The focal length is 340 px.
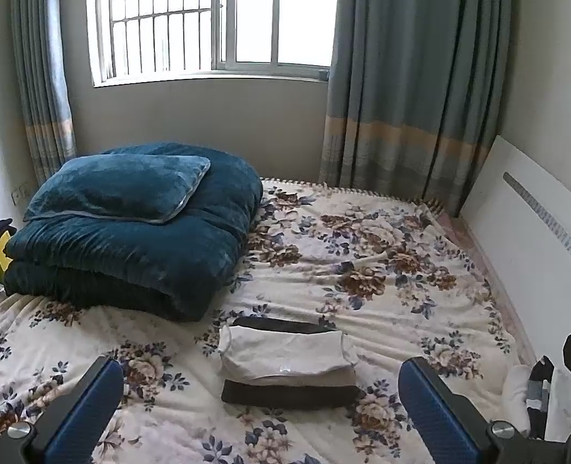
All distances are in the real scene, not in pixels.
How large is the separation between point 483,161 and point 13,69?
284.1 cm

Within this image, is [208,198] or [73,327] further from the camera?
[208,198]

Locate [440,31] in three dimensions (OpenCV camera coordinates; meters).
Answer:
(0.751, -0.965, 1.264)

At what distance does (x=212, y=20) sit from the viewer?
1.558 meters

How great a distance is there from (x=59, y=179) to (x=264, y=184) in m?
0.908

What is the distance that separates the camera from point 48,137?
1.630 metres

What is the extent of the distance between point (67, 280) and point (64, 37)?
5.341ft

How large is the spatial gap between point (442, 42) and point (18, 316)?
6.740ft

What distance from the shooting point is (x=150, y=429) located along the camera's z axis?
23.61 inches

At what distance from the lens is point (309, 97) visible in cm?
163.4

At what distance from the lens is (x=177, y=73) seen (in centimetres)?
173.4

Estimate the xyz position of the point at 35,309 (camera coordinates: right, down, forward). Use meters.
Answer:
(-0.797, 0.234, 0.827)

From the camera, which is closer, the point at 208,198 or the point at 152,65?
the point at 208,198

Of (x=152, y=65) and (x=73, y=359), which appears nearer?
(x=73, y=359)

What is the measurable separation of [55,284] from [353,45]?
154.2cm

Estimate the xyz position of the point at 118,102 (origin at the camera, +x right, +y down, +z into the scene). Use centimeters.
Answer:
(-96.8, -79.2, 170.6)

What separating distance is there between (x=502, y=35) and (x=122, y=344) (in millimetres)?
2032

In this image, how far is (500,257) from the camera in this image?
1217 mm

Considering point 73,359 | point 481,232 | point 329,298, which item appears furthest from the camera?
point 481,232

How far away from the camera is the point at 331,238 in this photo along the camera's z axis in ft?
4.110

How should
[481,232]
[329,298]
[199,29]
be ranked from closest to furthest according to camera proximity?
1. [329,298]
2. [481,232]
3. [199,29]

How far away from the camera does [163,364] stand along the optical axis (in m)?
0.753

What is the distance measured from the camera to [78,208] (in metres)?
0.967
